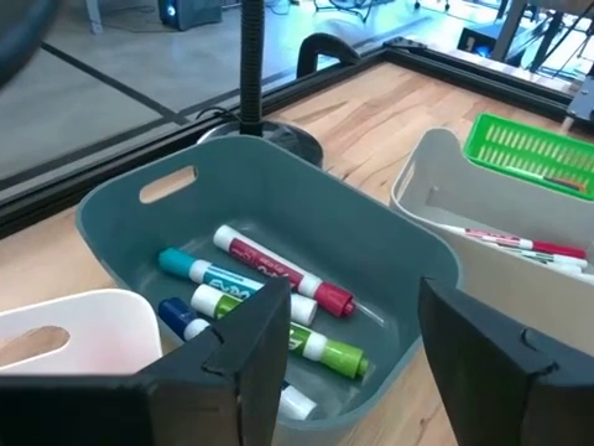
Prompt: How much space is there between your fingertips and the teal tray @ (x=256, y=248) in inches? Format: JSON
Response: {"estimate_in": 8}

